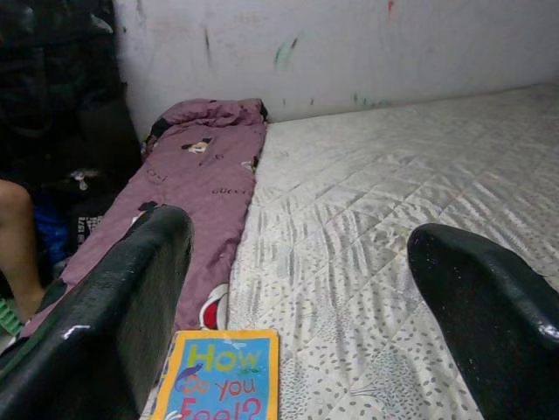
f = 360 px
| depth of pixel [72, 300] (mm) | 61 |
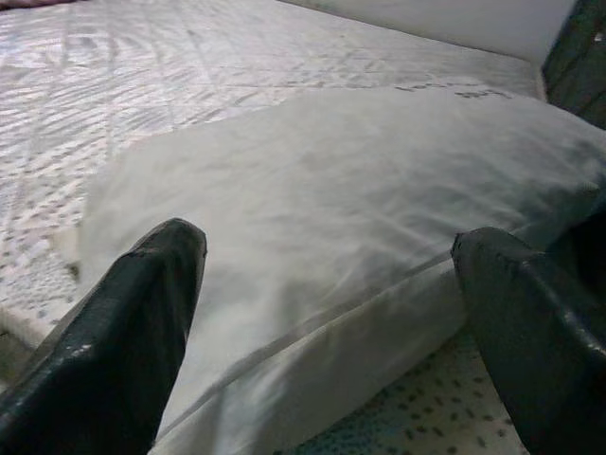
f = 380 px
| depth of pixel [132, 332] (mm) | 62 |
